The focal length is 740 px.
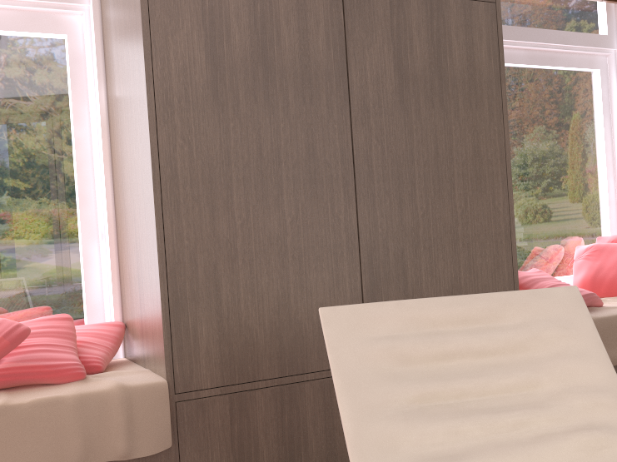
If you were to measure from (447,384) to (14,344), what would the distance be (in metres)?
1.32

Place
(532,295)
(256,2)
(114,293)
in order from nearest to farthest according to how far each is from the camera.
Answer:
(532,295) → (256,2) → (114,293)

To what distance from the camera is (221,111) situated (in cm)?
237

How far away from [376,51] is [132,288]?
1199mm

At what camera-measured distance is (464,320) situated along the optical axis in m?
1.80

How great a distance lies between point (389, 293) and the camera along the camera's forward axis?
8.55 feet

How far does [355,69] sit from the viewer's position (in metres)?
2.58

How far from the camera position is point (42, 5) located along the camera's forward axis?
9.13 feet

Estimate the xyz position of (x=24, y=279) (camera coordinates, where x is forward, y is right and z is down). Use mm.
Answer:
(2771, -1052, 180)

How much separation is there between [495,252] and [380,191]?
0.55 m

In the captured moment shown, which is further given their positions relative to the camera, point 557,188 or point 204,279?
point 557,188

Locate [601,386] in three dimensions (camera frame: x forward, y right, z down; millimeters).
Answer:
(1728, 697, 370)

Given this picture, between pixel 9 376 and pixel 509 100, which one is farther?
pixel 509 100

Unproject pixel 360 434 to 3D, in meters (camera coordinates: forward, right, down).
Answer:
(1.57, 0.11, 0.44)

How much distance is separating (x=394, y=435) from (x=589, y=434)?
1.48 feet

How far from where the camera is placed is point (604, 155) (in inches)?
160

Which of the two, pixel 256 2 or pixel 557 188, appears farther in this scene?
pixel 557 188

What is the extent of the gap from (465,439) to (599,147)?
2.89 meters

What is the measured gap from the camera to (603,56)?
13.4ft

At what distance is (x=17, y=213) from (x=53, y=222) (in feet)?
0.42

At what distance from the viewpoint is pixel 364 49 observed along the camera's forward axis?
8.54ft

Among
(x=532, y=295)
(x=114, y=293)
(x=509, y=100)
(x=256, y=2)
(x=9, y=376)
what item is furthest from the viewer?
(x=509, y=100)

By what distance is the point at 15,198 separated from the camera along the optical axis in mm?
2769
